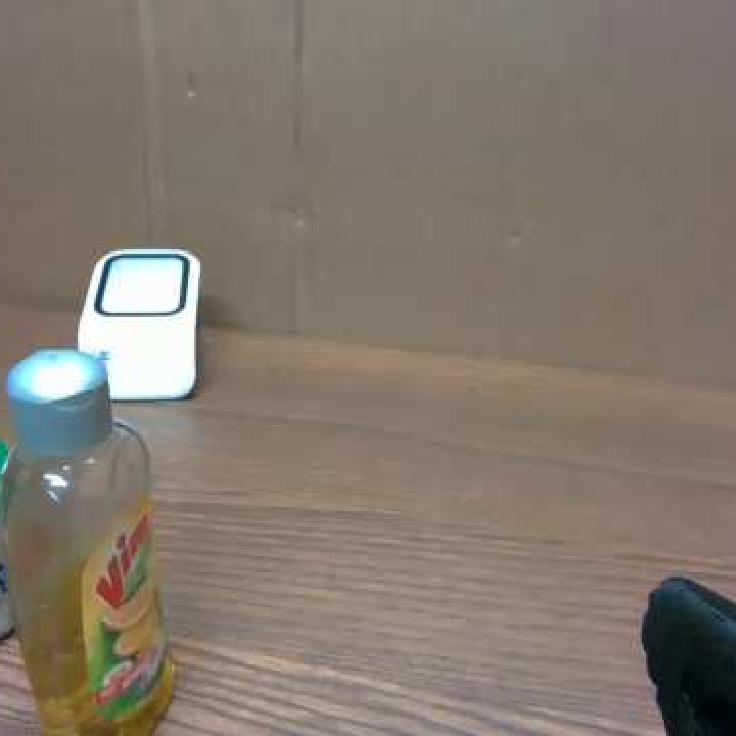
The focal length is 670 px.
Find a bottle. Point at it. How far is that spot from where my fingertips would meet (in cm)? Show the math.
Where the fingertips would meet: at (328, 608), depth ≈ 9.5 cm
Bottle: at (74, 514), depth ≈ 21.3 cm
Ahead = object depth - fingertip depth = 21.3 - 9.5 = 11.8 cm
Right of the fingertips ≈ -8.2 cm
Down from the fingertips ≈ 1.3 cm
Total distance = sqrt(ahead^2 + right^2 + down^2) = sqrt(11.8^2 + (-8.2)^2 + 1.3^2) = 14.4 cm
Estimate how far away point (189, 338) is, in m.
0.515
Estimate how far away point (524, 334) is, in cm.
60.2
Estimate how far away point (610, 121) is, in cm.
51.6
